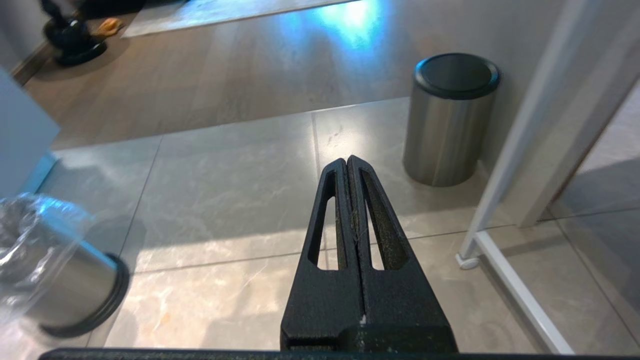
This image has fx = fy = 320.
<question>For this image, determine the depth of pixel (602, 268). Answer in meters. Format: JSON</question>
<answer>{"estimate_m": 0.744}</answer>
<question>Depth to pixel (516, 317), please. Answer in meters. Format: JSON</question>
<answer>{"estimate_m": 0.691}</answer>
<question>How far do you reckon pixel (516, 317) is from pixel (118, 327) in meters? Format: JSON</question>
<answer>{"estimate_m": 0.930}</answer>
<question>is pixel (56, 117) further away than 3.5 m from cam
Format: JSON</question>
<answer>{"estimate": false}</answer>
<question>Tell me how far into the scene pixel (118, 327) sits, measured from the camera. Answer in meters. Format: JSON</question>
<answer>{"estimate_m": 0.790}</answer>
